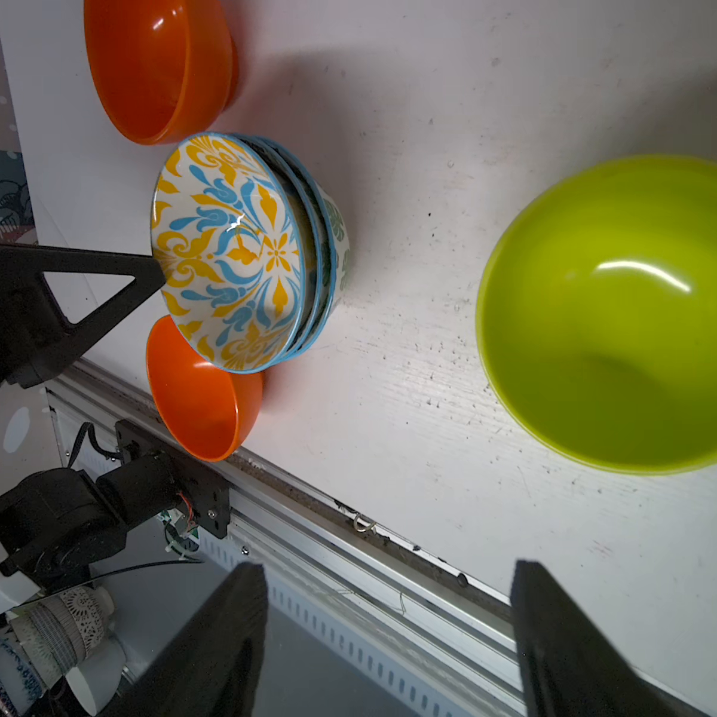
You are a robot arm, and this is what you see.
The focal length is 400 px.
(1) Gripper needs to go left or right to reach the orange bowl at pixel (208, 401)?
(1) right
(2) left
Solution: 2
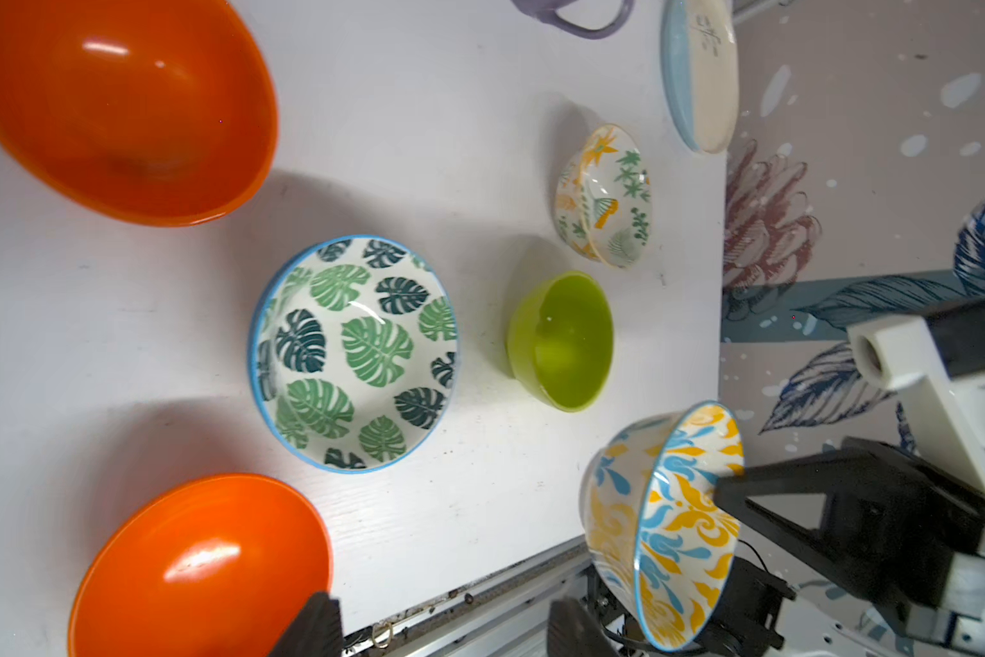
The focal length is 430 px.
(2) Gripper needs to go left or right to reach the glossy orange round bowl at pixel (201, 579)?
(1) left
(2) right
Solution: 1
